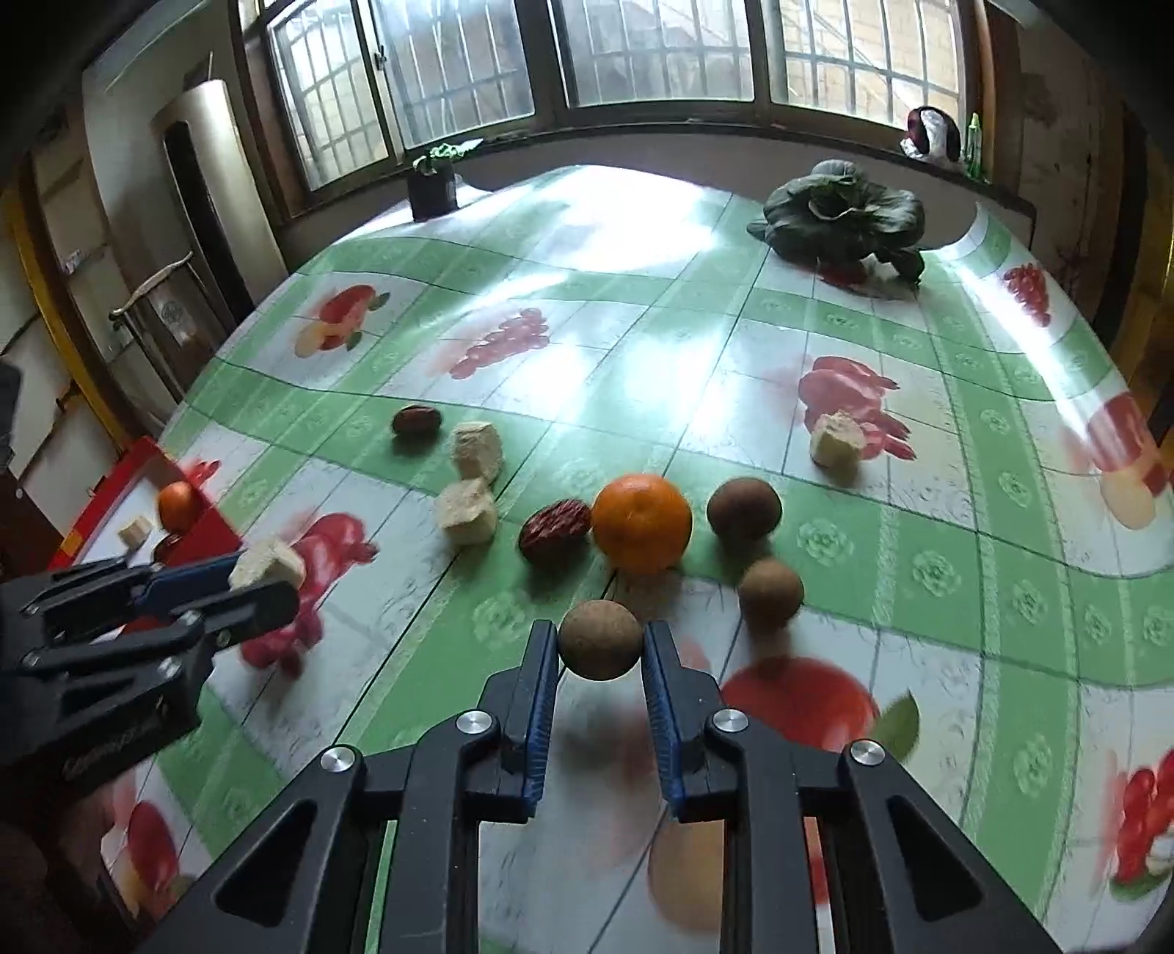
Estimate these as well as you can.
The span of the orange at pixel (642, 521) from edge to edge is three centimetres.
